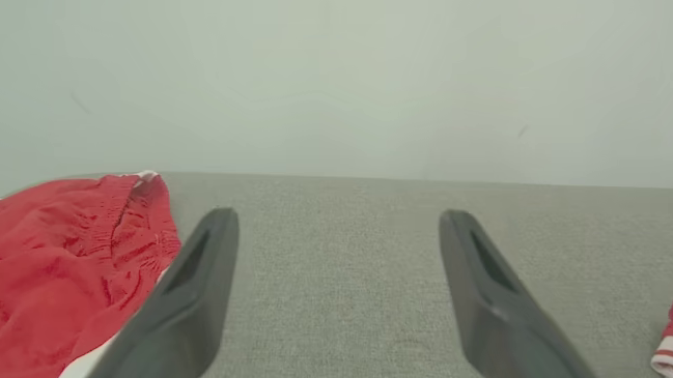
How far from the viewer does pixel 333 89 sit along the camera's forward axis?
24.85 inches

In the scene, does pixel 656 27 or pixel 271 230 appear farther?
pixel 656 27

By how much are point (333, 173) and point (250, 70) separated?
0.17 meters

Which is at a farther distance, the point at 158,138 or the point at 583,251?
the point at 158,138

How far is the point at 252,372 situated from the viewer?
0.842 ft

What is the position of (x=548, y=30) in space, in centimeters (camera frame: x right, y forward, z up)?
(25.3, 61.0, 19.0)

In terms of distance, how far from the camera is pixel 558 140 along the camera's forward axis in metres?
0.67

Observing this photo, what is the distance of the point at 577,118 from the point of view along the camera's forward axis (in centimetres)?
65.4

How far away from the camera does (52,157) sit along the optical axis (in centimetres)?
65.5

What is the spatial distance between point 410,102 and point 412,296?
1.229 feet

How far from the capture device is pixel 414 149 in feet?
2.18

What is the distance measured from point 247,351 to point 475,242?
0.666 feet

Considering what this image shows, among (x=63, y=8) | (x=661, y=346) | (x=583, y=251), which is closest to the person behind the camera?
(x=661, y=346)

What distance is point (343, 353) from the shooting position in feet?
0.89

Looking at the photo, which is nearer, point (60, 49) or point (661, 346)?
point (661, 346)

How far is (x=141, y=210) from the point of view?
39.0 centimetres

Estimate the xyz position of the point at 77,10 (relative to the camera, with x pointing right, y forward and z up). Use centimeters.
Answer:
(-30.7, 58.5, 21.2)

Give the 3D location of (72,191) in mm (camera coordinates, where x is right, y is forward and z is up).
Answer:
(-213, 395, -1)

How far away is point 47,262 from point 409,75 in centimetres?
46.6

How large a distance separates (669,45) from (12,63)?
80.9 centimetres

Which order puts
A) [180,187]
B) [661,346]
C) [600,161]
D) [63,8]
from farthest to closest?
[600,161] > [63,8] > [180,187] > [661,346]

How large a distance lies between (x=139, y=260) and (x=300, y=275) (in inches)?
4.35

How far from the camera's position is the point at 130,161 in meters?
0.66
